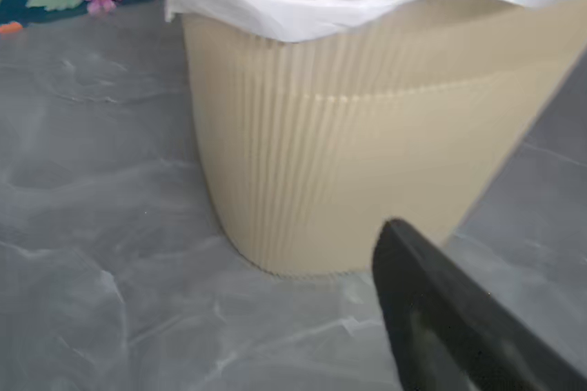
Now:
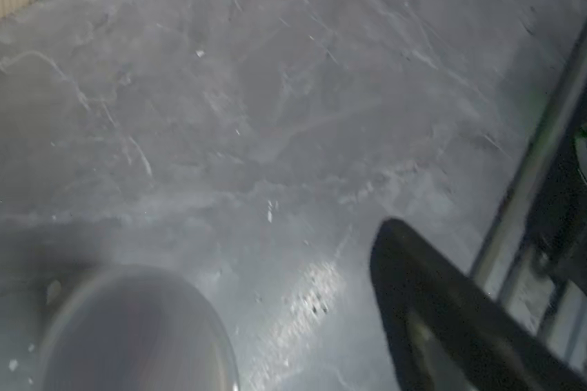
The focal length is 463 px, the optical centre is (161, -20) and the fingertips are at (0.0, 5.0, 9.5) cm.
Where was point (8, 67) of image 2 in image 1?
[355, 330]
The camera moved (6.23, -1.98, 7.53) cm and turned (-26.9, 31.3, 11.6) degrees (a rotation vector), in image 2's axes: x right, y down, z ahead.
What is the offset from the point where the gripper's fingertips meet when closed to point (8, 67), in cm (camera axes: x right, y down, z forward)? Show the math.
Same point in image 1: (355, 330)
Lens distortion: small
With the camera's turn undone = (355, 330) rotated by (26.9, -31.3, -11.6) degrees = (110, 36)
Parallax in x = 110 - 8 = 102 px
Pixels from centre = 110 - 161 = -51 px
Depth = (focal length * move right - pixels from centre * move ahead) / parallax = (463 * 6.23 - (-51) * 7.53) / 102 = (2884.49 - (-384.03)) / 102 = 3268.52 / 102 = 32.0 cm
Right of the camera ~ -10.5 cm
Down from the camera ~ 5.6 cm
Offset = (right, down, depth) - fingertips = (-10.5, 5.6, 32.0) - (0.0, 5.0, 9.5) = (-10.5, 0.6, 22.5) cm
Between the fingers? no
